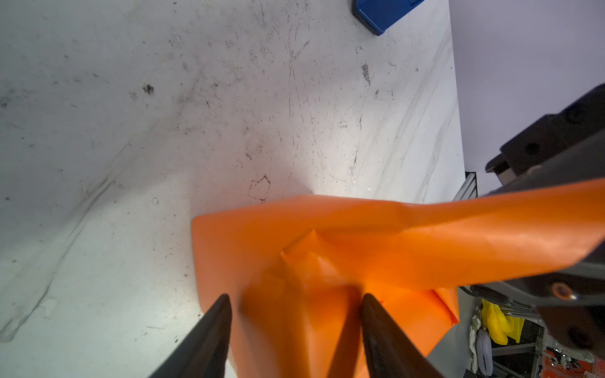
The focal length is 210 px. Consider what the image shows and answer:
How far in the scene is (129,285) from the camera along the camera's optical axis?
0.480 ft

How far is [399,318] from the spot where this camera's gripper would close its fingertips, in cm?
5.4

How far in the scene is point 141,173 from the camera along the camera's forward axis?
147 millimetres

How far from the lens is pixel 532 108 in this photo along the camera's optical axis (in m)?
0.472

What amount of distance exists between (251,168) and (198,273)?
0.090 meters

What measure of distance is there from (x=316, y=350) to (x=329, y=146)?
210mm

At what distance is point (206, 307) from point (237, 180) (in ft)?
0.310

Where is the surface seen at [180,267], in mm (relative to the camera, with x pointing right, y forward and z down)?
(-90, 165, 59)

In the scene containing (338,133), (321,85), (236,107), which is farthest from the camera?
(338,133)

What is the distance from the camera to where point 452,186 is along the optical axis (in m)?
0.510

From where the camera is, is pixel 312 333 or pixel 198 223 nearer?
pixel 312 333

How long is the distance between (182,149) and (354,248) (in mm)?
145

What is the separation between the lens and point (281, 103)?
0.213m

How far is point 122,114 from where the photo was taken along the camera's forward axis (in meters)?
0.140

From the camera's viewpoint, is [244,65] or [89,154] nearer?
[89,154]

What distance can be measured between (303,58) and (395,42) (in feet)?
0.650

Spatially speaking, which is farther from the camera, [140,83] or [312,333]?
[140,83]

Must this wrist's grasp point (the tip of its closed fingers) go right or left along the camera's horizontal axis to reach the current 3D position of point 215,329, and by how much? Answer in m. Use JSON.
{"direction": "left", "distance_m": 0.028}

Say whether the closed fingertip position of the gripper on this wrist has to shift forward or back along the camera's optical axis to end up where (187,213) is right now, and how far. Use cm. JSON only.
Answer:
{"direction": "forward", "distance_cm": 7.2}

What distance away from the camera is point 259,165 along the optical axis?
201mm

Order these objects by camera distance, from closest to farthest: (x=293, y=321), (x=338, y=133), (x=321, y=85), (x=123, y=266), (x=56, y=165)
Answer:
(x=293, y=321) < (x=56, y=165) < (x=123, y=266) < (x=321, y=85) < (x=338, y=133)

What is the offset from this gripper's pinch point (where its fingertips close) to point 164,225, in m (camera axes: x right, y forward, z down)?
(-0.097, 0.063, -0.024)

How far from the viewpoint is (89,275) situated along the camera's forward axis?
0.439 ft

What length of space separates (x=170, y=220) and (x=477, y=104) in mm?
685

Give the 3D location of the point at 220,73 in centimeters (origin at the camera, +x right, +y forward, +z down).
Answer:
(-6.3, 17.5, -8.7)

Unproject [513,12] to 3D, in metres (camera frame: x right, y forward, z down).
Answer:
(0.435, 0.425, -0.325)

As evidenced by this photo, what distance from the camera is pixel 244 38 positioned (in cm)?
18.7
